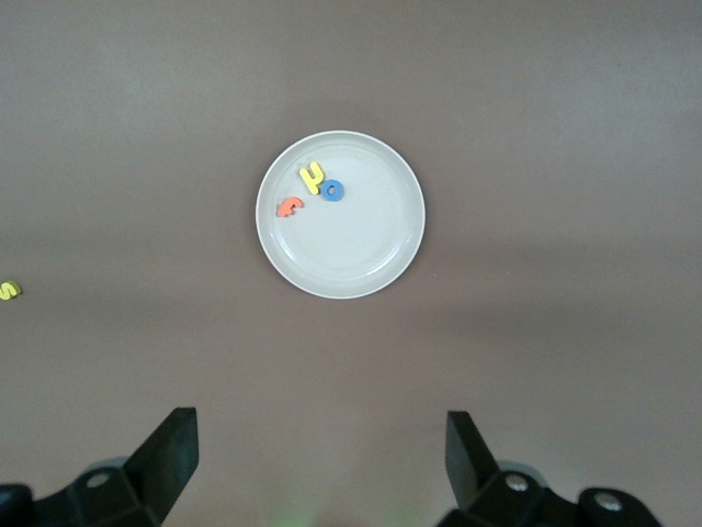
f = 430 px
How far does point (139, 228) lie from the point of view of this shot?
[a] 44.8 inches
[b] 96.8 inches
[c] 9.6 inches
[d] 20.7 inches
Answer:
d
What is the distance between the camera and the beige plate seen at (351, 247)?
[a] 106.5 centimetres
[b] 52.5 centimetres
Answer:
b
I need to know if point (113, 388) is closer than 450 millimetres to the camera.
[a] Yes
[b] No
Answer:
b
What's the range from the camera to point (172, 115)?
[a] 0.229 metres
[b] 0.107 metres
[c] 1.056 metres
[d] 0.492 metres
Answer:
d
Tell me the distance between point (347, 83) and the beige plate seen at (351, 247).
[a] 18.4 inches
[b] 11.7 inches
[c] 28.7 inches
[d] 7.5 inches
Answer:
d
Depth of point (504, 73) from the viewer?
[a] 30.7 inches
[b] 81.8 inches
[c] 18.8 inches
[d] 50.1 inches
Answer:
c
